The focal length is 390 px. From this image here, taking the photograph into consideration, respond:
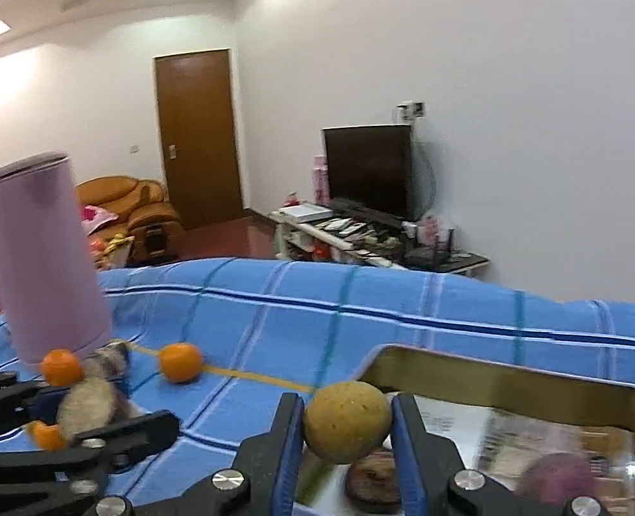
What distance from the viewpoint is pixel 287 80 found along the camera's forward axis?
3.049 meters

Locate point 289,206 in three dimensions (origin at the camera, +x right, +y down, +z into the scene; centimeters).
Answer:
(-19.2, -34.8, 263.0)

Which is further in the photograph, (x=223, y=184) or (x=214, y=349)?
(x=223, y=184)

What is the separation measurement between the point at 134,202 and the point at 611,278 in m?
3.837

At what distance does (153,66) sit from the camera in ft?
12.596

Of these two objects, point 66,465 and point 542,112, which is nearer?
point 66,465

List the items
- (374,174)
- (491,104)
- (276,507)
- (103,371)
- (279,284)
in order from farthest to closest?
(374,174), (491,104), (279,284), (103,371), (276,507)

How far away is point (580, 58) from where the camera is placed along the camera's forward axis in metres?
0.962

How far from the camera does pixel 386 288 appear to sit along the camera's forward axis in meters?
0.350

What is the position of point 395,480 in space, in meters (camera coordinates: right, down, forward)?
(0.041, 0.118, 0.182)

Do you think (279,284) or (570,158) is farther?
(570,158)

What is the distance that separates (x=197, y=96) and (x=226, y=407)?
4.578m

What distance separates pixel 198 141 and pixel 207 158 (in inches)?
9.33

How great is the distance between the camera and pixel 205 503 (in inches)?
2.61

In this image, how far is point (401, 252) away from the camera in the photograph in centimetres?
159.0

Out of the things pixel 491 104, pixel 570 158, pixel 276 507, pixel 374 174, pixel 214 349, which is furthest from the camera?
pixel 374 174

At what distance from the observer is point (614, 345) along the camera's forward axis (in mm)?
238

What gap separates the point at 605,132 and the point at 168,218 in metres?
3.285

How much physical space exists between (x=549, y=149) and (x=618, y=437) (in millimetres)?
1267

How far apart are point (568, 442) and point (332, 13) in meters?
2.689

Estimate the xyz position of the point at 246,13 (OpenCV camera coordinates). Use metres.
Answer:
(-0.809, -2.716, 3.679)

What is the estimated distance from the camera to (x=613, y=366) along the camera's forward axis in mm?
231

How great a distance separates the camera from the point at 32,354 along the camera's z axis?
0.353 metres
